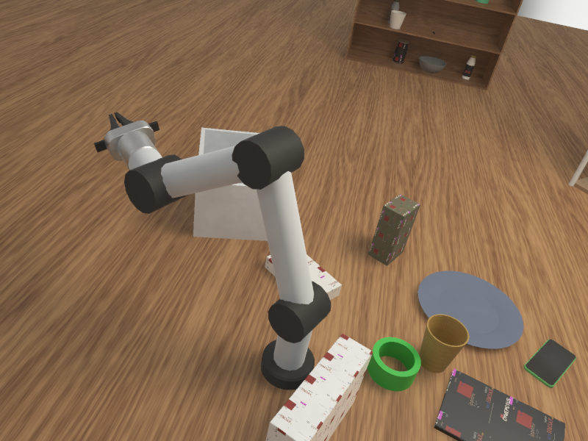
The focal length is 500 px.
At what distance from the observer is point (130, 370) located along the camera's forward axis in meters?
0.957

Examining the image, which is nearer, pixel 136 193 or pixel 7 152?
pixel 136 193

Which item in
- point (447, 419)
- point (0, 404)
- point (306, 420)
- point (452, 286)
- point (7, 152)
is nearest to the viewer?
point (306, 420)

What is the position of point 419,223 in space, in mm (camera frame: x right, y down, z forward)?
(387, 10, 1532)

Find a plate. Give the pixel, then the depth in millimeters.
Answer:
(472, 307), 1252 millimeters

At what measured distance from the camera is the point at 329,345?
108.5 cm

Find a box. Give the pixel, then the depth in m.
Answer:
[393, 228], 1.279 m

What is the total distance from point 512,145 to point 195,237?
151.2 cm

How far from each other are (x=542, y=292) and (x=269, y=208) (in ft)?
3.022

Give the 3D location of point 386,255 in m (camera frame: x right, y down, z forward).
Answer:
(0.248, 0.093, 1.325)

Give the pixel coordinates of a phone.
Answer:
(550, 363)

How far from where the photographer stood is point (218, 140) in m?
1.469

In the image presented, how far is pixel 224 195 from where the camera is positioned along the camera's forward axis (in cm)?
124.3

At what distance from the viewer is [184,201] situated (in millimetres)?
1434

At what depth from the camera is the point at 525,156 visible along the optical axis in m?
2.071

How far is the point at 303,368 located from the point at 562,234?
1097mm

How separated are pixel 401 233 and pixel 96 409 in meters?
0.813

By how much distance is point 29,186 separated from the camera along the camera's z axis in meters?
1.375

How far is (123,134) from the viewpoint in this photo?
939mm

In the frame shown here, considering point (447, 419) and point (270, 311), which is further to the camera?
point (447, 419)
